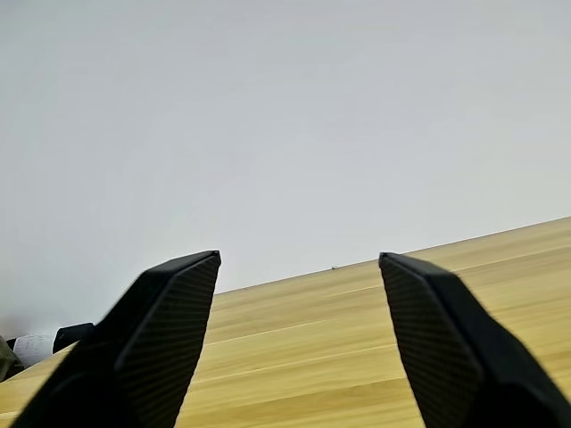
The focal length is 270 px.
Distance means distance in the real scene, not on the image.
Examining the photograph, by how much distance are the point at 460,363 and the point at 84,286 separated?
3.355 feet

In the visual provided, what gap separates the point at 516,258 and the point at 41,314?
129.9 centimetres

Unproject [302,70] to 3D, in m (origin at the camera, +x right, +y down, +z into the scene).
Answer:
(0.034, -0.413, 0.693)

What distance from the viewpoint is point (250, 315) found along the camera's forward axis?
57.7cm

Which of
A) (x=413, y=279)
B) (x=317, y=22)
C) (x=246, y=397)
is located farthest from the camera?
(x=317, y=22)

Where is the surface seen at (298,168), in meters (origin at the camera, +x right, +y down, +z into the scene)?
(0.026, -0.175, 0.736)

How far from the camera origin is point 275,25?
2.210 ft

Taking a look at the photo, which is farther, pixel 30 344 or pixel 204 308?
pixel 30 344

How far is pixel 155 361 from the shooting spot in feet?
0.201

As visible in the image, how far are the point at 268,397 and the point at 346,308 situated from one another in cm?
23.6

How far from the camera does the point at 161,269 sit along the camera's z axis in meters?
0.072

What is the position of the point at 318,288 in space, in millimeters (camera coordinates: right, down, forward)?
(70, 135, 643)

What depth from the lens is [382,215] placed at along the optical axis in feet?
2.463

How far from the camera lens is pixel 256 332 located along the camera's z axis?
0.490 metres

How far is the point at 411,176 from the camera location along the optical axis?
2.386 feet

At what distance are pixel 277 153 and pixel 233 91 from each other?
0.193m

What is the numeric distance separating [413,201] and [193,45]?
0.705 metres

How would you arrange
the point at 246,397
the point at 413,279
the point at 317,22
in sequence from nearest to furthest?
the point at 413,279, the point at 246,397, the point at 317,22

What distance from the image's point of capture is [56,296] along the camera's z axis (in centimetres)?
83.3

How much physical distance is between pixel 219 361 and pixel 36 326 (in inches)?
32.86

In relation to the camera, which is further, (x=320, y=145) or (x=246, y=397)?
(x=320, y=145)

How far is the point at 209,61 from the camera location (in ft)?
2.276

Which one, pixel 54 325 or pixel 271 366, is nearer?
pixel 271 366
